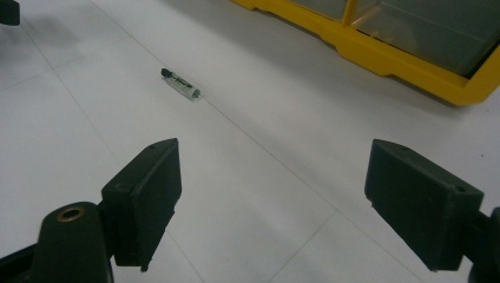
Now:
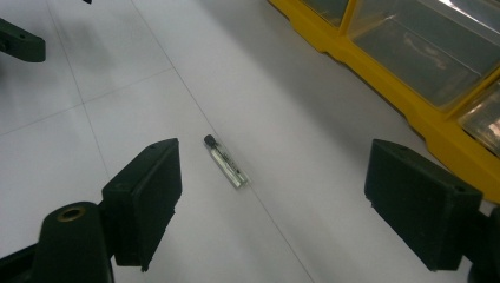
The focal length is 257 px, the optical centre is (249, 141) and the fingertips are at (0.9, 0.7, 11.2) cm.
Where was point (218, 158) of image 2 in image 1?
[173, 82]
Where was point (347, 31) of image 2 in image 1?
out of view
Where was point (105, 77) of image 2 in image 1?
[71, 49]
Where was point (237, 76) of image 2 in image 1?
[185, 33]
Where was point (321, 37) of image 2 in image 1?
out of view
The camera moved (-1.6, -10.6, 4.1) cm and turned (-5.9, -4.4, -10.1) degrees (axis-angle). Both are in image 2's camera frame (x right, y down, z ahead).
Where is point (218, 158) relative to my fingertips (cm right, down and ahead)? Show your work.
In image 1: (173, 82)
Lens distortion: small
Without the rotation = (173, 82) rotated by (5.9, 4.4, 10.1) degrees = (206, 44)
Parallax in y = 44 - 158 = -114 px
Pixels from centre = 44 - 141 = -97 px
Depth = (focal length × move down - pixels from centre × move ahead) / parallax = (257 × (-10.6) - (-97) × 4.1) / (-114) = (-2724.2 - (-397.7)) / (-114) = -2326.5 / (-114) = 20.4 cm
Right of the camera = (x - centre x) × depth / focal length = (218 - 249) × 20.4 / 257 = -2.5 cm
Down from the camera = (y - centre y) × depth / focal length = (158 - 141) × 20.4 / 257 = 1.3 cm
Offset = (right, down, depth) - fingertips = (-2.5, 1.3, 20.4) - (0.9, 0.7, 11.2) = (-3.4, 0.6, 9.2) cm
Would the fingertips close on that exact spot? no
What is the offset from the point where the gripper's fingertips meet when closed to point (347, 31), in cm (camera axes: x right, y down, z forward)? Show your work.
In image 1: out of view, so can't triangulate
Estimated depth ≈ 24.7 cm
Right of the camera = (x - centre x) × depth / focal length = (347 - 249) × 24.7 / 257 = 9.4 cm
Down from the camera = (y - centre y) × depth / focal length = (31 - 141) × 24.7 / 257 = -10.6 cm
Offset = (right, down, depth) - fingertips = (9.4, -10.6, 24.7) - (0.9, 0.7, 11.2) = (8.5, -11.3, 13.5) cm
Would the fingertips close on that exact spot? no
